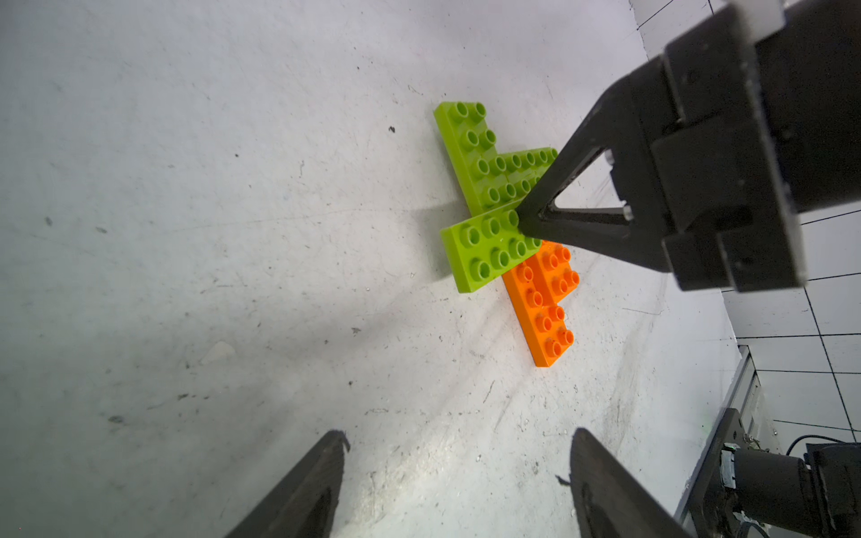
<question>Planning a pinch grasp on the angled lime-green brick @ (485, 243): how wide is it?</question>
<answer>about 3.0 centimeters</answer>
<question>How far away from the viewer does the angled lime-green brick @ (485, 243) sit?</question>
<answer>about 15.3 centimeters</answer>
